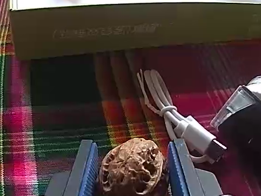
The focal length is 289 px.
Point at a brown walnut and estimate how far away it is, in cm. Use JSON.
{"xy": [131, 175], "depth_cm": 10.1}
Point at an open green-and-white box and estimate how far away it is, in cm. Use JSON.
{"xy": [155, 31], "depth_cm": 17.1}
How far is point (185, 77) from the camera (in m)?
0.174
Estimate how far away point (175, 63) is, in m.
0.179
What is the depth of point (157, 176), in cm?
10.3
